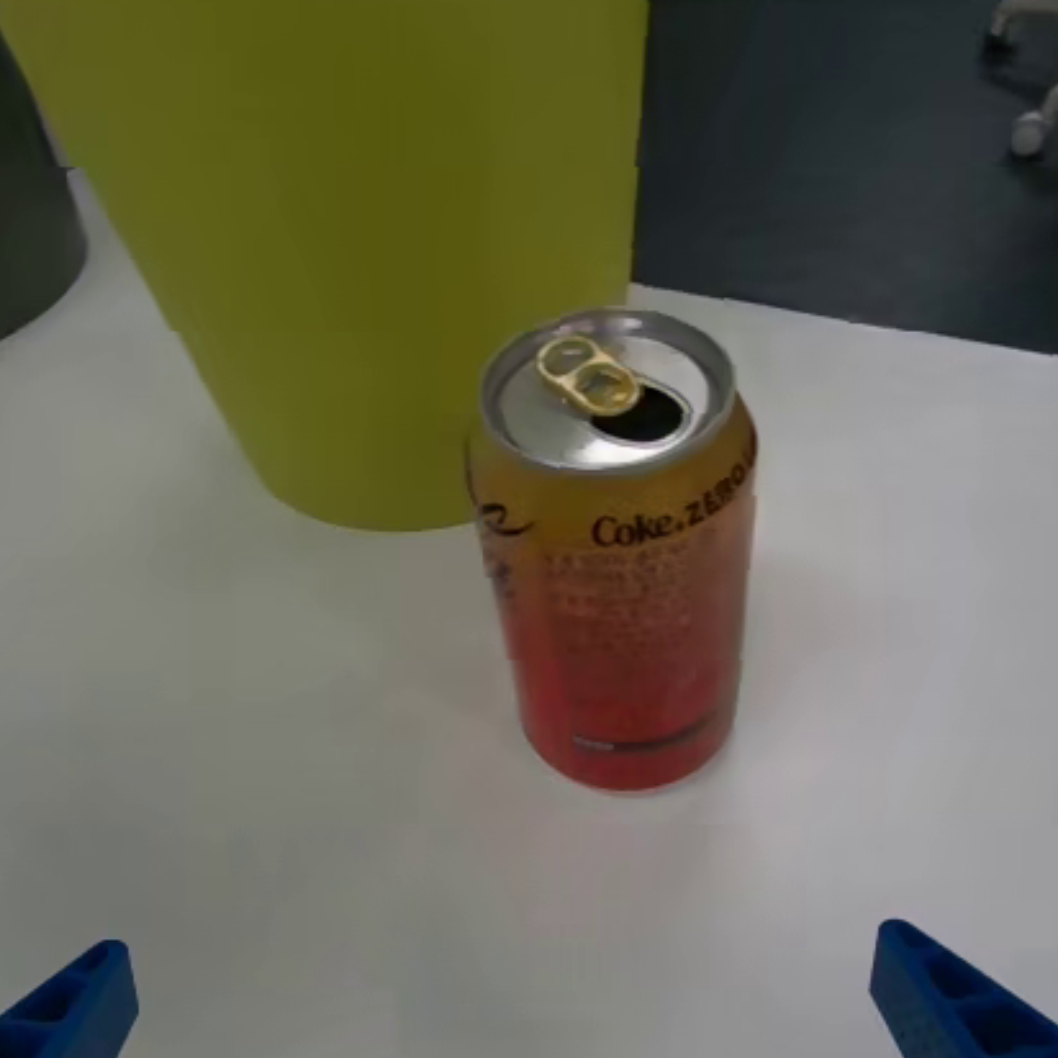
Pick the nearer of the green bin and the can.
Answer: The can, by the look of it.
